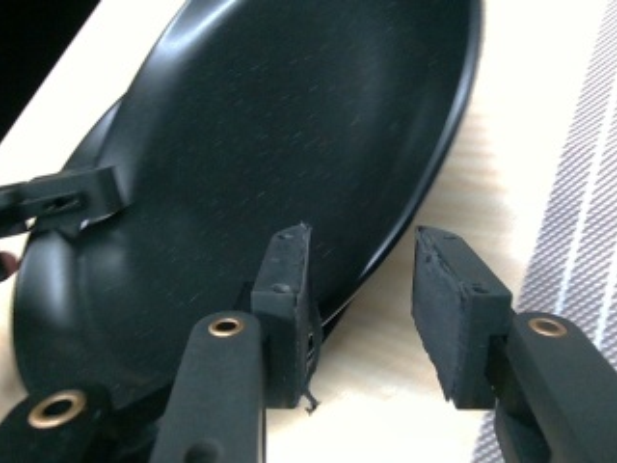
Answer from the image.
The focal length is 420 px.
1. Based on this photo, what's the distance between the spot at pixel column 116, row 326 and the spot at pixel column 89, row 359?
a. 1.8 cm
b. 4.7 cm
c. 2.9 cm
a. 1.8 cm
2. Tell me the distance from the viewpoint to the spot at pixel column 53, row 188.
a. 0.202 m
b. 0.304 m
a. 0.202 m
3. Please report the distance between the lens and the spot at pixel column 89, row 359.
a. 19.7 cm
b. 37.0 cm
a. 19.7 cm
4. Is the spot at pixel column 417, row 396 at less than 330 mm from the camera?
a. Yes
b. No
a. Yes
